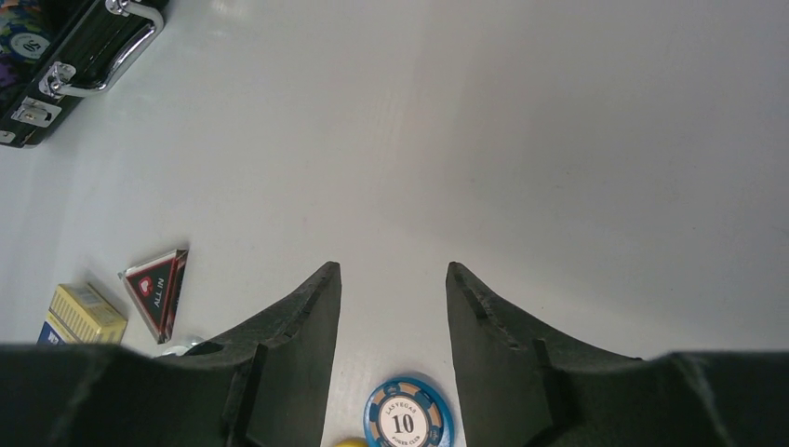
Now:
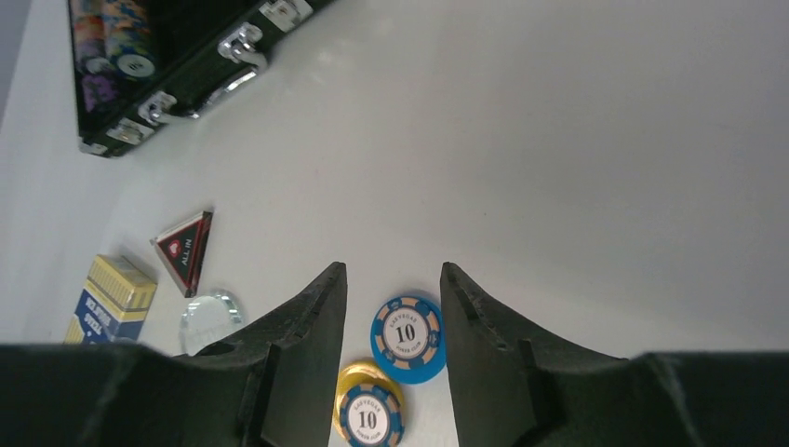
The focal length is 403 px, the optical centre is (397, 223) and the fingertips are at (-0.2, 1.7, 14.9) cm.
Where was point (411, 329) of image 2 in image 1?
[409, 419]
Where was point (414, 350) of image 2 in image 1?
[412, 444]
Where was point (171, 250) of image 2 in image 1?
[142, 288]
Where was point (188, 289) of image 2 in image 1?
[161, 333]
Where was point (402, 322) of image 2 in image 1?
[400, 411]
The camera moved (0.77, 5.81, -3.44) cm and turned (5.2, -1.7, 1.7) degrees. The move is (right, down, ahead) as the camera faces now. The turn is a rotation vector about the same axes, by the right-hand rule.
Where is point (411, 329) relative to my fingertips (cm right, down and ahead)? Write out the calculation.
Match in image 1: (409, 419)
Lens distortion: small
Without the rotation = (409, 419) rotated by (-5.2, 1.7, -1.7) degrees = (429, 466)
Disparity in y = 466 - 329 = 137 px
Pixels from centre = 466 - 223 = 243 px
Depth = (focal length × move down - pixels from centre × move ahead) / disparity = (403 × 5.81 - 243 × (-3.44)) / 137 = (2341.43 - (-835.92)) / 137 = 3177.35 / 137 = 23.2 cm
Right of the camera = (x - centre x) × depth / focal length = (411 - 397) × 23.2 / 403 = 0.8 cm
Down from the camera = (y - centre y) × depth / focal length = (329 - 223) × 23.2 / 403 = 6.1 cm
From the fingertips = (right, down, depth) - fingertips = (0.8, 6.1, 23.2) - (-0.2, 1.7, 14.9) = (1.0, 4.4, 8.3) cm
Would closing now pinch that exact spot? no
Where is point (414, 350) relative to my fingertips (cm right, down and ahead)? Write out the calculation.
Match in image 1: (412, 444)
Lens distortion: small
Without the rotation = (412, 444) rotated by (-5.2, 1.7, -1.7) degrees = (433, 494)
Disparity in y = 494 - 350 = 144 px
Pixels from centre = 494 - 223 = 271 px
Depth = (focal length × move down - pixels from centre × move ahead) / disparity = (403 × 5.81 - 271 × (-3.44)) / 144 = (2341.43 - (-932.24)) / 144 = 3273.67 / 144 = 22.7 cm
Right of the camera = (x - centre x) × depth / focal length = (414 - 397) × 22.7 / 403 = 1.0 cm
Down from the camera = (y - centre y) × depth / focal length = (350 - 223) × 22.7 / 403 = 7.2 cm
From the fingertips = (right, down, depth) - fingertips = (1.0, 7.2, 22.7) - (-0.2, 1.7, 14.9) = (1.2, 5.5, 7.8) cm
Would closing now pinch that exact spot? no
